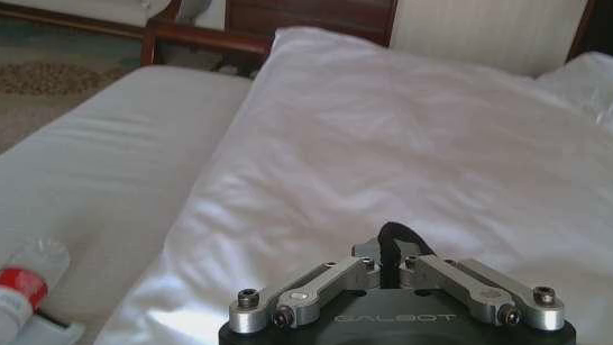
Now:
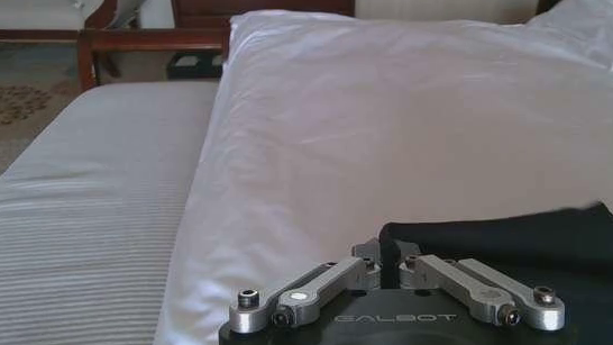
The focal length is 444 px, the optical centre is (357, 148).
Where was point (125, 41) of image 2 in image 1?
[185, 32]
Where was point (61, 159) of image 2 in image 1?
[117, 109]
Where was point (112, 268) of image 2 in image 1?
[147, 186]
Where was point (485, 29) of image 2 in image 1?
[495, 74]
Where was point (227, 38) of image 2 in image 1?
[270, 45]
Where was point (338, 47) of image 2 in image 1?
[362, 63]
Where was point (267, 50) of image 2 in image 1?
[302, 55]
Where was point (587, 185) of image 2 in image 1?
[537, 182]
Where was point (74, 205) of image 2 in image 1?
[123, 141]
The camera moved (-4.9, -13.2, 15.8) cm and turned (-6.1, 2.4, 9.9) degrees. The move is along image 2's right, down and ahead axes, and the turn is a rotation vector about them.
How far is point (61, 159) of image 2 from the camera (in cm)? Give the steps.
Same point in image 1: (117, 109)
Lens distortion: small
Without the rotation = (117, 109) rotated by (6.1, -2.4, -9.9) degrees = (82, 105)
Shift in y = 105 - 159 = -54 px
Pixels from centre = 105 - 148 = -43 px
Depth = (focal length · move down - pixels from centre · move ahead) / shift = (444 · (-13.2) - (-43) · 15.8) / (-54) = (-5860.8 - (-679.4)) / (-54) = -5181.4 / (-54) = 96.0 cm
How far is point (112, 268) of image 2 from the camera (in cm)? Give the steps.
Same point in image 1: (147, 186)
Lens distortion: small
Without the rotation = (147, 186) rotated by (6.1, -2.4, -9.9) degrees = (131, 177)
Shift in y = 177 - 268 = -91 px
Pixels from centre = 177 - 148 = 29 px
Depth = (focal length · move down - pixels from centre · move ahead) / shift = (444 · (-13.2) - 29 · 15.8) / (-91) = (-5860.8 - 458.2) / (-91) = -6319 / (-91) = 69.4 cm
